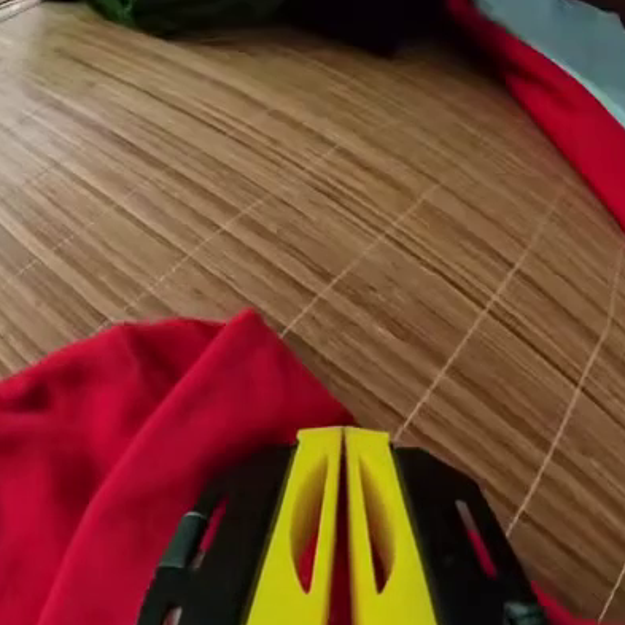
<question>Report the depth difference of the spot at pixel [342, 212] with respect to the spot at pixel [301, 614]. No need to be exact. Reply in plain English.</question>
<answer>Looks like 0.21 metres.</answer>
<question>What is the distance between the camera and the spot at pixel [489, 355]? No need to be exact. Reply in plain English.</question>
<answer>Its depth is about 0.23 metres.</answer>
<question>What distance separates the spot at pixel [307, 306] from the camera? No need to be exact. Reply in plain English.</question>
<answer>0.22 metres from the camera.</answer>
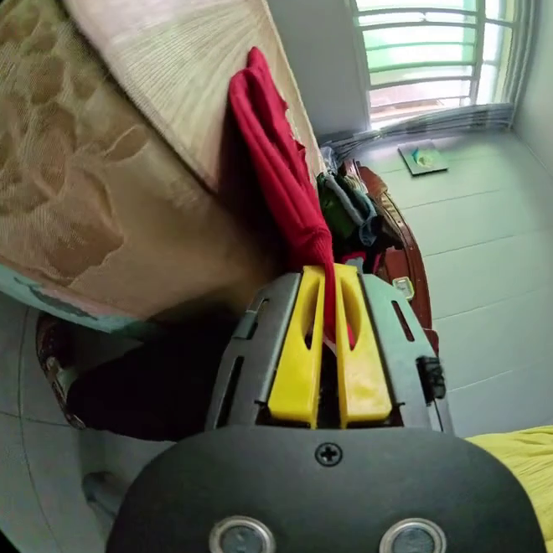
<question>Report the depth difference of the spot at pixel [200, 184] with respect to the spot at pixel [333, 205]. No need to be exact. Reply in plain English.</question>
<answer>Looks like -0.99 metres.</answer>
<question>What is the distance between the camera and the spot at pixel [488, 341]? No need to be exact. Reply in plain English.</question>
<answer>Its depth is about 1.39 metres.</answer>
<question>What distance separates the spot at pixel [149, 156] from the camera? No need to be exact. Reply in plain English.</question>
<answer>0.18 metres from the camera.</answer>
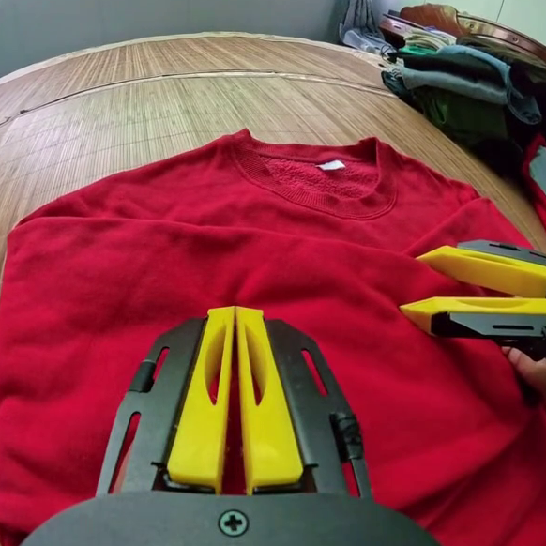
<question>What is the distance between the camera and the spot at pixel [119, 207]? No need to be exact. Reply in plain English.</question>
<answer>Its depth is about 0.22 metres.</answer>
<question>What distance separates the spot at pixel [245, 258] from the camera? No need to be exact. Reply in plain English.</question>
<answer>0.20 metres from the camera.</answer>
